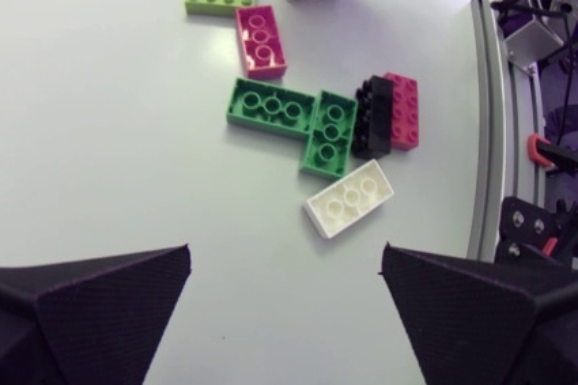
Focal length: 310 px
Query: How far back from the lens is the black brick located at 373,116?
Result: I'd say 22.6 cm.
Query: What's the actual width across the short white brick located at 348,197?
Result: That'd be about 3.3 cm.
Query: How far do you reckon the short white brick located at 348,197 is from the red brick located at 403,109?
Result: About 9.2 cm apart.
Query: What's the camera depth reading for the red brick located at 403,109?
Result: The camera is 24.5 cm from the red brick located at 403,109.
